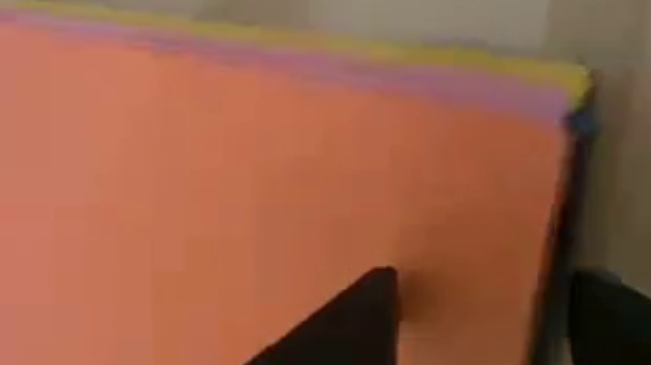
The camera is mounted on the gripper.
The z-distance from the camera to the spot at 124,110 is 12.9 cm.
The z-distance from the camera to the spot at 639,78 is 10.2 cm.
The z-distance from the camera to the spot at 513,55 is 10.9 cm.
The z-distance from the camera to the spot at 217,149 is 12.2 cm.
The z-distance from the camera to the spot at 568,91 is 9.8 cm.
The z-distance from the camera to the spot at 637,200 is 10.3 cm.
